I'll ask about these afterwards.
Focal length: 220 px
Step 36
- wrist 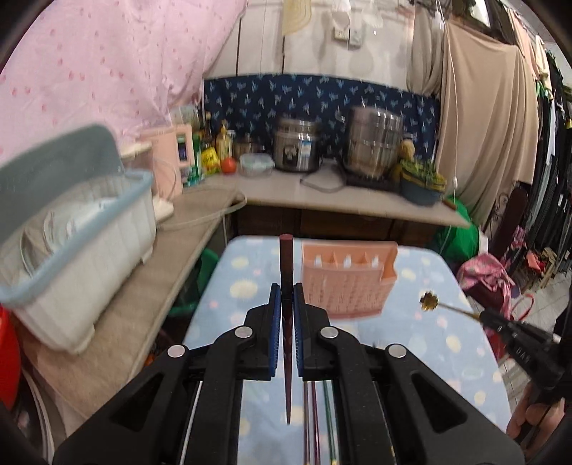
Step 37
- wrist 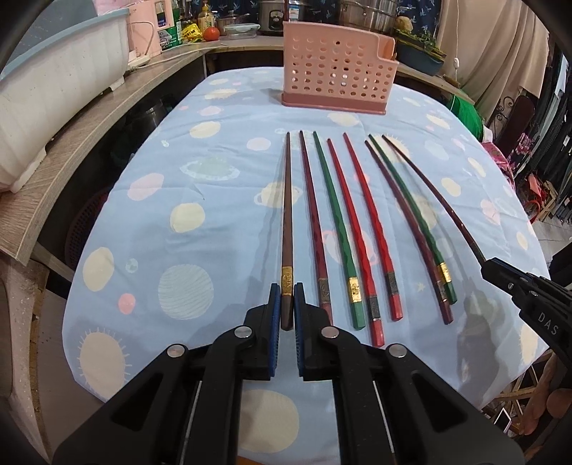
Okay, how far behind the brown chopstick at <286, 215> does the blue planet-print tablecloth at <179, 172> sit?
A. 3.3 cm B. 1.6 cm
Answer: A
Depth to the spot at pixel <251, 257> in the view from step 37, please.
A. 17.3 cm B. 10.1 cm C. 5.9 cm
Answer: A
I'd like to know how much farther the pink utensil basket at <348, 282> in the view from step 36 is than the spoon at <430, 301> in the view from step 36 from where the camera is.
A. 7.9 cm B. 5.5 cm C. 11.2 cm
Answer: C
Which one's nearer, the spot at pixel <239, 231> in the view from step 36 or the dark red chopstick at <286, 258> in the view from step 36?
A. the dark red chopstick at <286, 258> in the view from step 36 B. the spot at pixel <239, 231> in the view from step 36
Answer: A
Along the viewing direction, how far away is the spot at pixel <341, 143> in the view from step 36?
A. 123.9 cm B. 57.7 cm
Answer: A
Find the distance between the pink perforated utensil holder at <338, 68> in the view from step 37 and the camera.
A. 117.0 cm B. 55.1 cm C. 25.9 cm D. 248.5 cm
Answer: C
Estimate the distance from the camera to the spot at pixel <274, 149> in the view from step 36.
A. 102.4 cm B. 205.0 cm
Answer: A
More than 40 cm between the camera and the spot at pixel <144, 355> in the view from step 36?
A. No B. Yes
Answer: A
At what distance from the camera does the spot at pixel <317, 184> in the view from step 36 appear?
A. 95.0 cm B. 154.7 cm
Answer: A
